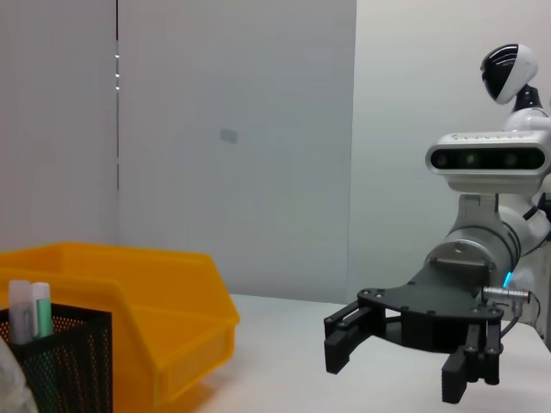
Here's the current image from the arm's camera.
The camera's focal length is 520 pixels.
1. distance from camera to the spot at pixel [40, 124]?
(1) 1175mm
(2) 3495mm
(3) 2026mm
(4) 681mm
4
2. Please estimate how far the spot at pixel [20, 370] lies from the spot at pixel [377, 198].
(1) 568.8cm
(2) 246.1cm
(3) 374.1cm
2
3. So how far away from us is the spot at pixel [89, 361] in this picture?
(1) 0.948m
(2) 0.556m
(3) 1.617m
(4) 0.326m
4
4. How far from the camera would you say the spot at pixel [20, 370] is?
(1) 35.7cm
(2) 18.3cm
2
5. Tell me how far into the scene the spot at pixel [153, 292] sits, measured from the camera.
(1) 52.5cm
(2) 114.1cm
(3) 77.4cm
1
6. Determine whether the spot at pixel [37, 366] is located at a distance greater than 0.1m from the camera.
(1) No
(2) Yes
2
